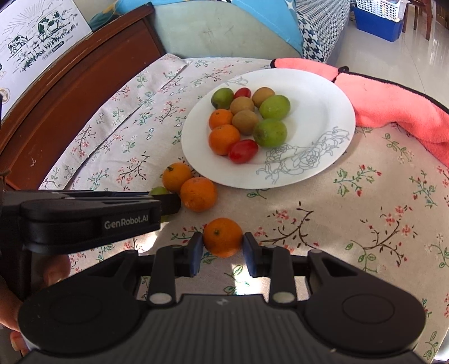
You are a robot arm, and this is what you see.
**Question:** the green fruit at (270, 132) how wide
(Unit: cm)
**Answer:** Looks like 3.3 centimeters.

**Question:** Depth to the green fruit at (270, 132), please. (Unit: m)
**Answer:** Its depth is about 0.187 meters.

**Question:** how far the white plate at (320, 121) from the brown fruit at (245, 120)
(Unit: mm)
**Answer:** 83 millimeters or so.

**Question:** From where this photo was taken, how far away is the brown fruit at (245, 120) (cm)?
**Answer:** Roughly 20.9 centimeters from the viewpoint.

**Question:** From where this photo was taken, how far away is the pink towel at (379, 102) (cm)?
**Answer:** It's roughly 17.0 centimeters from the lens.

